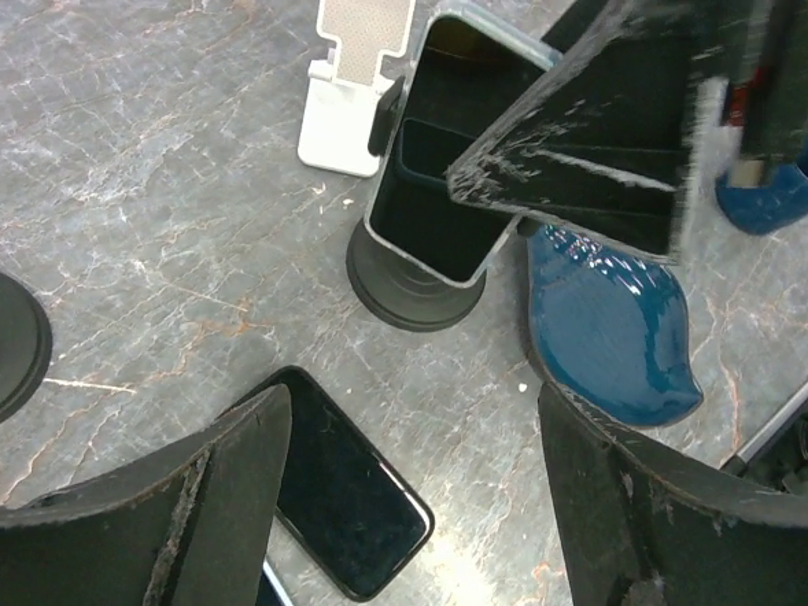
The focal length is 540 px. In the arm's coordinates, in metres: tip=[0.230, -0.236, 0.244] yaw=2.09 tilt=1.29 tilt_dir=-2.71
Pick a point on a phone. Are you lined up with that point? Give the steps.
Phone: at (347, 506)
Going straight down, the gripper lands at: (325, 488)
Offset right in the image ≈ 0.015 m
Offset up in the image ≈ -0.011 m
Image right, in the arm's axes = (cos(yaw), sin(yaw)) = (cos(2.09), sin(2.09)) = (-0.496, 0.868)
Image up, in the arm's axes = (-sin(yaw), cos(yaw)) = (-0.868, -0.496)
Move = offset right * image right + offset up * image up = 0.015 * (-0.496, 0.868) + (-0.011) * (-0.868, -0.496) = (0.002, 0.018) m
New position = tip + move = (0.230, -0.236) + (0.002, 0.018) = (0.232, -0.218) m
Distance to move = sqrt(0.002^2 + 0.018^2) = 0.018 m
Lined up (within 0.02 m)? 0.018 < 0.02, so yes
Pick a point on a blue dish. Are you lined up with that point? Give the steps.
Blue dish: at (607, 309)
Going straight down, the gripper lands at: (325, 488)
Offset right in the image ≈ 0.223 m
Offset up in the image ≈ 0.150 m
Image right, in the arm's axes = (cos(yaw), sin(yaw)) = (cos(2.09), sin(2.09)) = (-0.496, 0.868)
Image up, in the arm's axes = (-sin(yaw), cos(yaw)) = (-0.868, -0.496)
Move = offset right * image right + offset up * image up = 0.223 * (-0.496, 0.868) + 0.150 * (-0.868, -0.496) = (-0.241, 0.119) m
New position = tip + move = (0.230, -0.236) + (-0.241, 0.119) = (-0.011, -0.117) m
Distance to move = sqrt((-0.241)^2 + 0.119^2) = 0.269 m
Lined up (within 0.02 m)? 0.269 >= 0.02, so no
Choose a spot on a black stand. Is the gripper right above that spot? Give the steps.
Black stand: at (395, 291)
Going straight down, the gripper lands at: (325, 488)
Offset right in the image ≈ 0.041 m
Offset up in the image ≈ 0.141 m
Image right, in the arm's axes = (cos(yaw), sin(yaw)) = (cos(2.09), sin(2.09)) = (-0.496, 0.868)
Image up, in the arm's axes = (-sin(yaw), cos(yaw)) = (-0.868, -0.496)
Move = offset right * image right + offset up * image up = 0.041 * (-0.496, 0.868) + 0.141 * (-0.868, -0.496) = (-0.143, -0.034) m
New position = tip + move = (0.230, -0.236) + (-0.143, -0.034) = (0.087, -0.270) m
Distance to move = sqrt((-0.143)^2 + (-0.034)^2) = 0.147 m
Lined up (within 0.02 m)? 0.147 >= 0.02, so no
